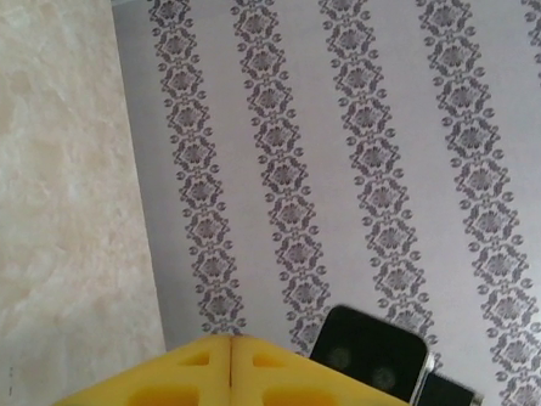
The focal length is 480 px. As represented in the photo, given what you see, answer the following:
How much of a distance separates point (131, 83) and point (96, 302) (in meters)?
0.392

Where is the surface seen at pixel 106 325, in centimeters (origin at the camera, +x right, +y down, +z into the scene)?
(-18.2, 13.5, 52.0)

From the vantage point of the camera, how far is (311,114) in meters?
0.724

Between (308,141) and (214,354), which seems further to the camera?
(308,141)

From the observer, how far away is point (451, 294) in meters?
0.696

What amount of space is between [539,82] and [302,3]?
0.352 meters

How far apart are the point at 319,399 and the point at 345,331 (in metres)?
0.134

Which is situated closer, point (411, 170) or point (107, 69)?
point (107, 69)

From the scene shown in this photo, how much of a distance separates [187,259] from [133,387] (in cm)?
68.4

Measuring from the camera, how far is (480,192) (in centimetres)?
69.1

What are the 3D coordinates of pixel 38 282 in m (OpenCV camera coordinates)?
(-0.209, 0.072, 0.415)

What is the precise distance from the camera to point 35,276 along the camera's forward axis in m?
0.412

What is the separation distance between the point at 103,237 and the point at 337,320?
0.411 meters

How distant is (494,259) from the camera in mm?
689

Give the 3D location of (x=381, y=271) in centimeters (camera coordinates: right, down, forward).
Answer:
(15.8, 9.8, 70.8)

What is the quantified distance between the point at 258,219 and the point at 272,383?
65.9cm

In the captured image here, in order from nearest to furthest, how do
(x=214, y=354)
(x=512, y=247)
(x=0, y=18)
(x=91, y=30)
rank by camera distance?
(x=214, y=354) → (x=0, y=18) → (x=91, y=30) → (x=512, y=247)

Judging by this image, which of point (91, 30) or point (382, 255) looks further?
point (382, 255)

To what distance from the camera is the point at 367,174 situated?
28.05 inches

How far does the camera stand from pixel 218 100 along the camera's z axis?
0.743 metres

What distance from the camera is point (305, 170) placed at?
0.724m

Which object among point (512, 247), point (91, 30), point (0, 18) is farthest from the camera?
point (512, 247)

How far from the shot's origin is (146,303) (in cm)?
63.9
